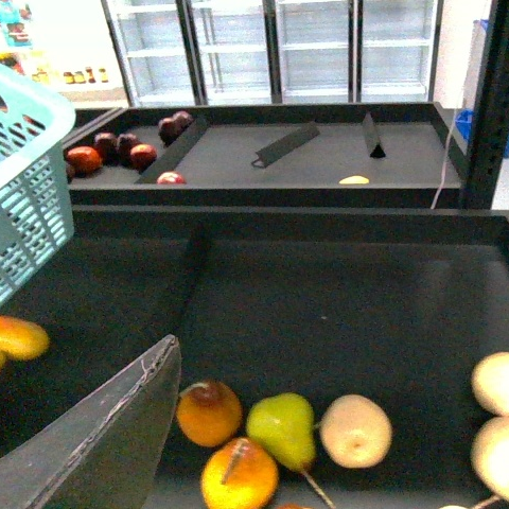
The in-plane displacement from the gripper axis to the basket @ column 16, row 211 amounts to 28.0 centimeters to the left and 8.1 centimeters down.
